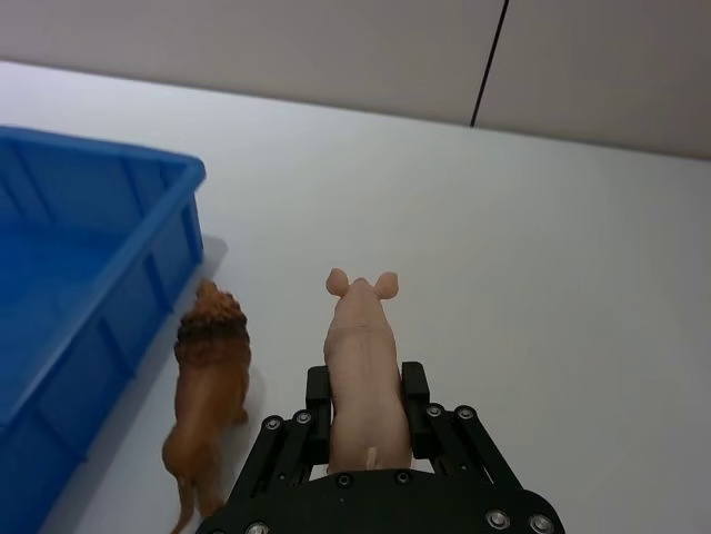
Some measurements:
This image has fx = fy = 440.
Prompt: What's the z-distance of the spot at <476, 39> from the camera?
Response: Somewhere near 44.3 cm.

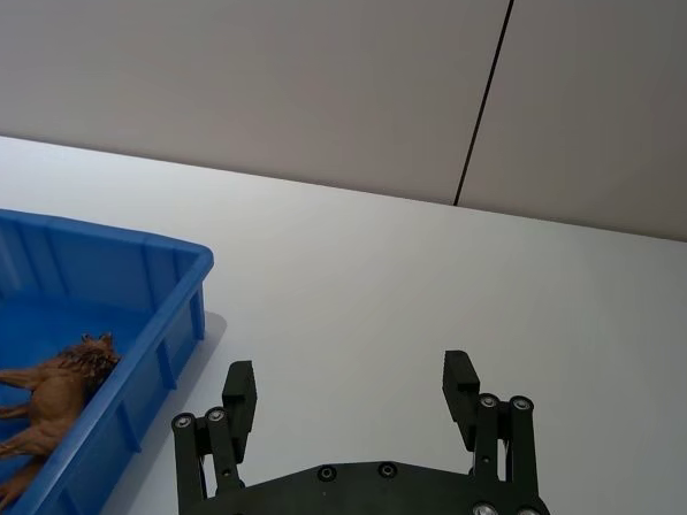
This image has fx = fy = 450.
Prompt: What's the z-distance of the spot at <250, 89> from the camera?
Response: Somewhere near 51.4 cm.

